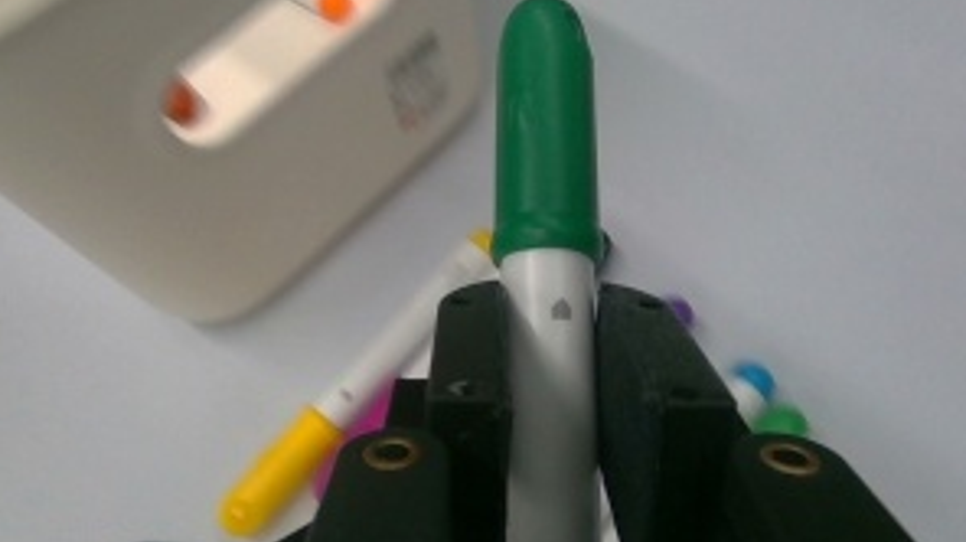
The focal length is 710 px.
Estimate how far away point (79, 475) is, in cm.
25.5
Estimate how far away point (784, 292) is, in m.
0.25
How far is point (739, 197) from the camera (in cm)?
27.0
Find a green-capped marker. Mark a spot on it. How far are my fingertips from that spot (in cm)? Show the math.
Where the fingertips would meet: at (535, 329), depth ≈ 11.2 cm
Green-capped marker: at (546, 204), depth ≈ 10.8 cm
Forward = object depth − fingertip depth = 10.8 − 11.2 = -0.4 cm
Right of the fingertips ≈ 0.1 cm
Down from the fingertips ≈ -1.9 cm
Distance = √(forward² + right² + down²) = √((-0.4)² + 0.1² + (-1.9)²) = 1.9 cm
